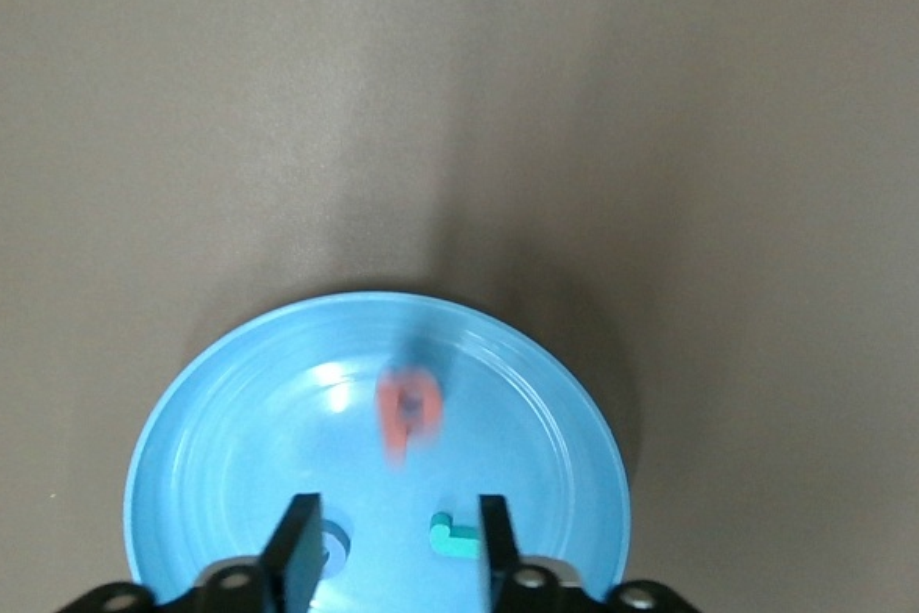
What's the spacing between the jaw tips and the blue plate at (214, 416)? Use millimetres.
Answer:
Looks like 107 mm.
